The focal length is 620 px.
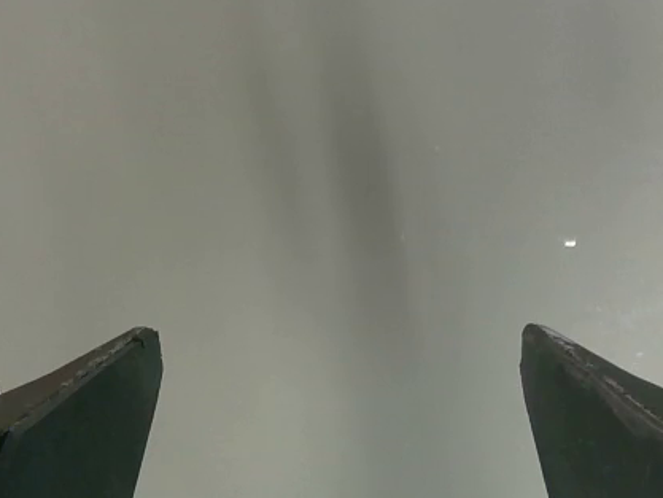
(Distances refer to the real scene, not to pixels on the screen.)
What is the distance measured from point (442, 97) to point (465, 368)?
0.116m

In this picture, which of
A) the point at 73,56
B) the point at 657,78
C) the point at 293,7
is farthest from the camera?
the point at 73,56

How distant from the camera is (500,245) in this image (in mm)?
258

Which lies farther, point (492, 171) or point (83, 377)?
point (492, 171)

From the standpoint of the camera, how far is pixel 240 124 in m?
0.281

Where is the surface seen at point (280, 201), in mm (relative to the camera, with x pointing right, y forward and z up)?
(-23, 283, 22)

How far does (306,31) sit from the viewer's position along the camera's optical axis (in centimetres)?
26.4

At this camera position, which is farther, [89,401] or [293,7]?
[293,7]

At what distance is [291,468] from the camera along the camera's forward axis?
31.0 centimetres

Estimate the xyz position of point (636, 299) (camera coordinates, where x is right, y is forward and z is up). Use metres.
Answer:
(0.122, 0.246, -0.020)

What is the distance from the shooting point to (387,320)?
280 millimetres

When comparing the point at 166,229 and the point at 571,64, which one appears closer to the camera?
the point at 571,64

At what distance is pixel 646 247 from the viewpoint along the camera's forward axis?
0.792 feet

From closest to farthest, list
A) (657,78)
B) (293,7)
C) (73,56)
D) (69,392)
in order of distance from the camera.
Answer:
(69,392) < (657,78) < (293,7) < (73,56)

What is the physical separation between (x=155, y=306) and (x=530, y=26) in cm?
21.5

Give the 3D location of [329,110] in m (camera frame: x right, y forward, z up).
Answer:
(-0.001, 0.268, 0.059)

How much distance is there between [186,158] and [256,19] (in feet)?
0.232

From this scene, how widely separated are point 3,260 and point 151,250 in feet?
0.310

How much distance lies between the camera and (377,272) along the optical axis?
0.906ft

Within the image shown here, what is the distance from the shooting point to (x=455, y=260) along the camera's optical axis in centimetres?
26.5

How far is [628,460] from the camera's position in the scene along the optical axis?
9.1 cm

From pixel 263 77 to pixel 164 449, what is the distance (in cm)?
20.1

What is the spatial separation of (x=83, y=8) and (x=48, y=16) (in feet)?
0.067
